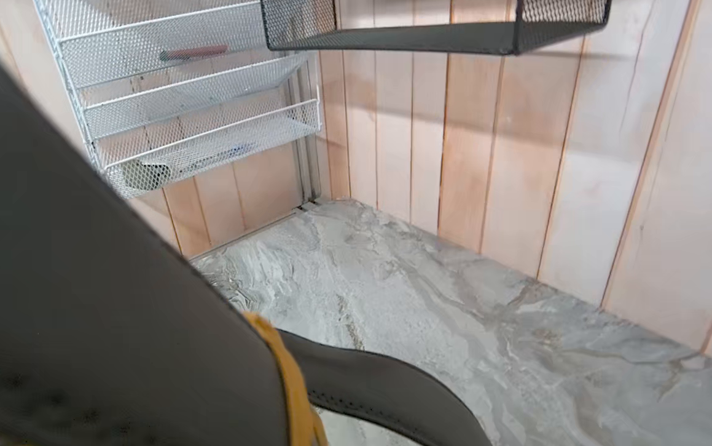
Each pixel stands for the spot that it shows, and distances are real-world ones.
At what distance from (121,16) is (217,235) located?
1.126 ft

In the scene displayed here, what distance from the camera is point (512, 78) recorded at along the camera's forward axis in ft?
1.535

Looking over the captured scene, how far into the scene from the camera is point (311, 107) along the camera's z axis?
671mm

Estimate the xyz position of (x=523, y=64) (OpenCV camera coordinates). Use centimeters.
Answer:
(16.1, -14.8, 45.6)

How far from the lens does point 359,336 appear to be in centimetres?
44.3

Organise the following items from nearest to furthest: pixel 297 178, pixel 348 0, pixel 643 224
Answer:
pixel 643 224 < pixel 348 0 < pixel 297 178

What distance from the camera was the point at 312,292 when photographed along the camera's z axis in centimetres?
51.8

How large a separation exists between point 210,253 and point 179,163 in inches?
5.95

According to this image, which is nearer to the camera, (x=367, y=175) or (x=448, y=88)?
(x=448, y=88)

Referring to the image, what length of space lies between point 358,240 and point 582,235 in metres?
0.271

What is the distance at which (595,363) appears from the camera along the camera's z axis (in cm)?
40.0

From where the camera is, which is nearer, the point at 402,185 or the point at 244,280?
the point at 244,280

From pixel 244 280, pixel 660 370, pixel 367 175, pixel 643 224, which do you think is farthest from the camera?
pixel 367 175

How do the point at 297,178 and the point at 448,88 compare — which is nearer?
the point at 448,88

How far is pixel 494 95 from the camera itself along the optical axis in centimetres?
48.9

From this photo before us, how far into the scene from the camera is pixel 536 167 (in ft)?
1.575

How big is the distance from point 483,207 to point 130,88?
1.593 feet

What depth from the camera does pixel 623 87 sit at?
15.77 inches

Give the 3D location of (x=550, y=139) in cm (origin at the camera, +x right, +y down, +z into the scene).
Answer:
(18.9, -7.7, 46.0)

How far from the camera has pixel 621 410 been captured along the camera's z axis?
0.357 meters

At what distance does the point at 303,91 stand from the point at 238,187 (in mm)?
188

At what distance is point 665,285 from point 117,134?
2.026ft

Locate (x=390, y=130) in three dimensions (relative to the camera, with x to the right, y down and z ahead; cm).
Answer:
(4.4, -12.6, 62.7)
